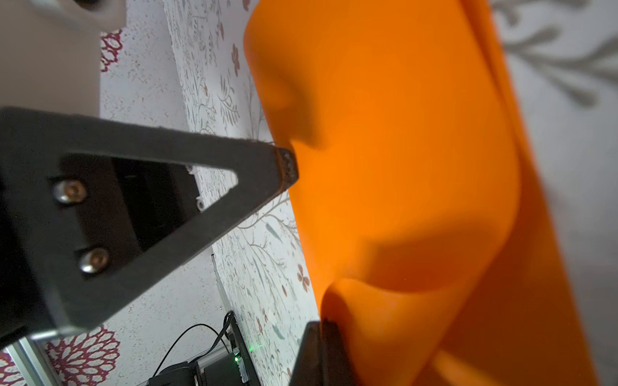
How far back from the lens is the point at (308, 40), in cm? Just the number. 8.0
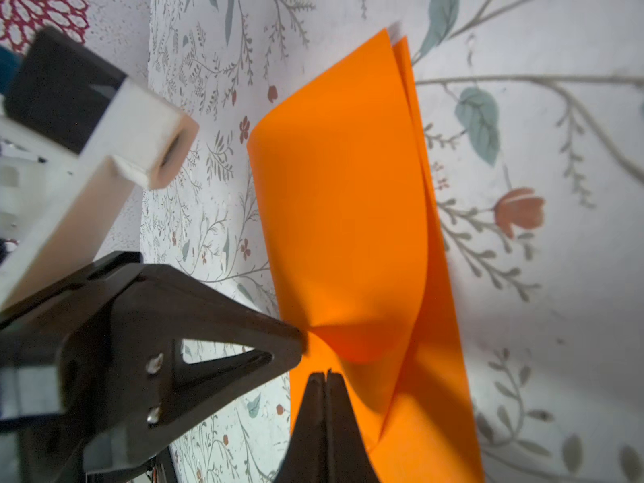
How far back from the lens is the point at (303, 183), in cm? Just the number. 13.4
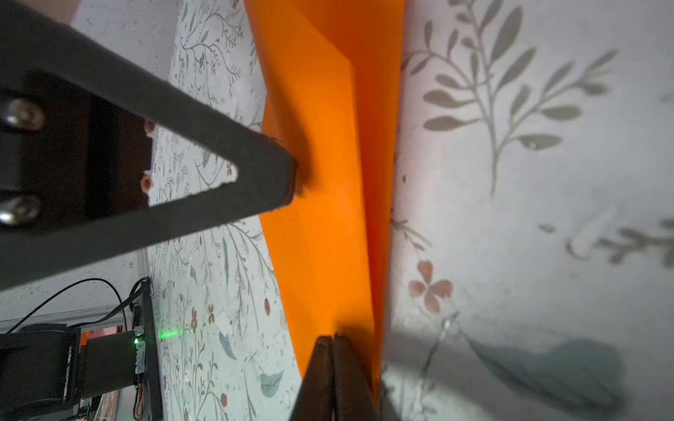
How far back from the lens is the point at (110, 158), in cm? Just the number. 8.7
